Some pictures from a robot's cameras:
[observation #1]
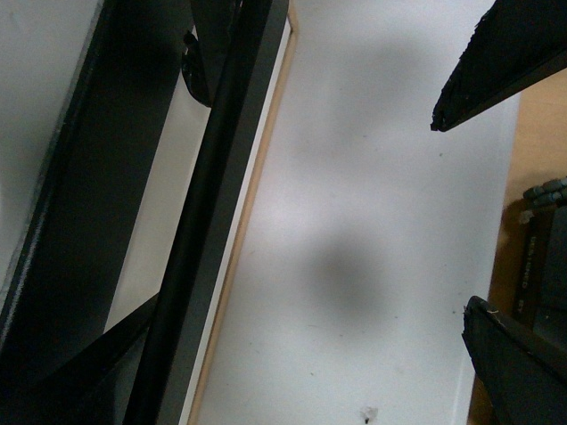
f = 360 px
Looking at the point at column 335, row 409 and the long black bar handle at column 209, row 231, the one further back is the point at column 335, row 409.
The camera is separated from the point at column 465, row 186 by 8.6 inches.
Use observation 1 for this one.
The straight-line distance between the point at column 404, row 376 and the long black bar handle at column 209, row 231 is 7.3 inches.
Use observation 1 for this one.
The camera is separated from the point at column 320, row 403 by 8.5 inches.
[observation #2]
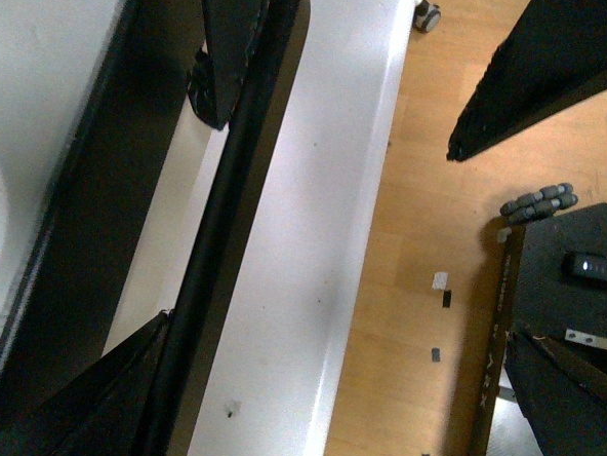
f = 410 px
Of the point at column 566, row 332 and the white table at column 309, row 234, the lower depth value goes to the white table at column 309, row 234.
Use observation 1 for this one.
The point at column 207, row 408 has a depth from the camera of 9.1 inches.
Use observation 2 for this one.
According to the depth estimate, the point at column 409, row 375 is 35.4 inches from the camera.
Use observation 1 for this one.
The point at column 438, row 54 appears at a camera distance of 9.3 inches.
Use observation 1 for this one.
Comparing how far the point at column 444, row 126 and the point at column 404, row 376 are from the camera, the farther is the point at column 404, row 376.
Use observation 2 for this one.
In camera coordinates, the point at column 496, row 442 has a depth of 29.3 inches.
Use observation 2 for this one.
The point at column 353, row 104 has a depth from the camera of 10.3 inches.
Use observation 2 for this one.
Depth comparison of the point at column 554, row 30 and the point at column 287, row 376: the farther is the point at column 287, row 376.
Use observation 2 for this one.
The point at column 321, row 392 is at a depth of 9.0 inches.
